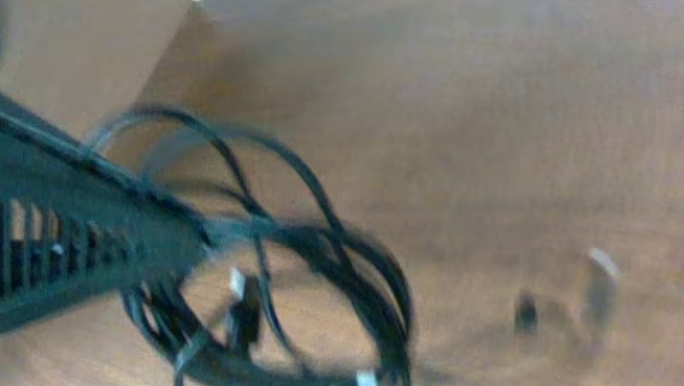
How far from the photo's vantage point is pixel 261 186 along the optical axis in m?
0.579

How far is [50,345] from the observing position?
671mm

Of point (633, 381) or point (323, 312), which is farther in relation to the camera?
point (323, 312)

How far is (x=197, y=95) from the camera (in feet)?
2.595

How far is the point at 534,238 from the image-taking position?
36.4 cm

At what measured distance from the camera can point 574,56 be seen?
42.7cm

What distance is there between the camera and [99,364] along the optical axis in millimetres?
586

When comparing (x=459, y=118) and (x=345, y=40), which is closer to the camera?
(x=459, y=118)

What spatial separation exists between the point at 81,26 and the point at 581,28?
0.729 m

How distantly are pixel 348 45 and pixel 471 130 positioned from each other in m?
0.227

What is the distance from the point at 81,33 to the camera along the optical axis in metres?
0.857

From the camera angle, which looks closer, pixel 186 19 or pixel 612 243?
pixel 612 243

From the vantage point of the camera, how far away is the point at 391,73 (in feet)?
1.802

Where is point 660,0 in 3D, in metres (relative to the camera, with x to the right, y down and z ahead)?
(0.224, -0.134, 0.407)

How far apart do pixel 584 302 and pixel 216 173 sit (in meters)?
0.443

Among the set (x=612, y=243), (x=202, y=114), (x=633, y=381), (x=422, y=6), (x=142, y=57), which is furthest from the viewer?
(x=142, y=57)

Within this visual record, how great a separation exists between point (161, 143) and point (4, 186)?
0.673 meters

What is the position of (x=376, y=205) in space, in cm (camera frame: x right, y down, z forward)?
(2.8, 1.1, 46.5)

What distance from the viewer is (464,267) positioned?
383 millimetres

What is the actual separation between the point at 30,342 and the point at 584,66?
0.720 metres

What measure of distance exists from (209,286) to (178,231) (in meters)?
0.397

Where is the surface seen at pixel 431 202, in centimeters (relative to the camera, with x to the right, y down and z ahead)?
(6.8, 0.8, 43.1)

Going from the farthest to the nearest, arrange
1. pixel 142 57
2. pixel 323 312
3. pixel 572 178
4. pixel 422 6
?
pixel 142 57 > pixel 422 6 > pixel 323 312 > pixel 572 178
